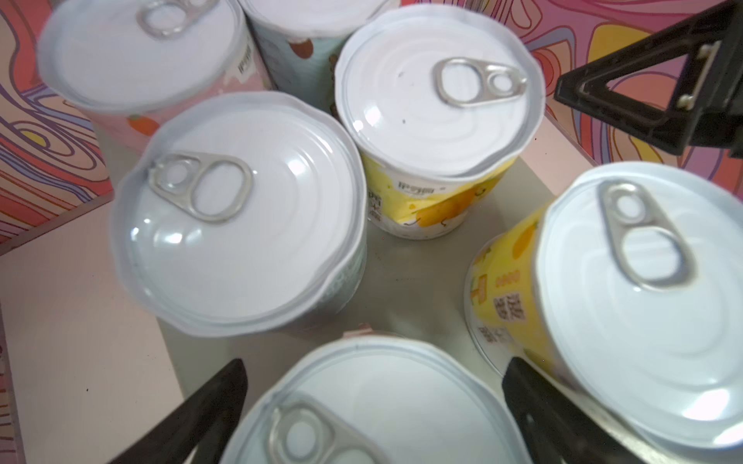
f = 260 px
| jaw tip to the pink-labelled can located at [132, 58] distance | 14.3 cm |
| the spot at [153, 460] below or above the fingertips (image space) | Below |
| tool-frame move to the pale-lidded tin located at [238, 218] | Left by 4.1 cm / up by 5.4 cm / forward by 1.2 cm |
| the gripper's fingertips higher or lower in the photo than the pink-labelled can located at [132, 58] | Lower |
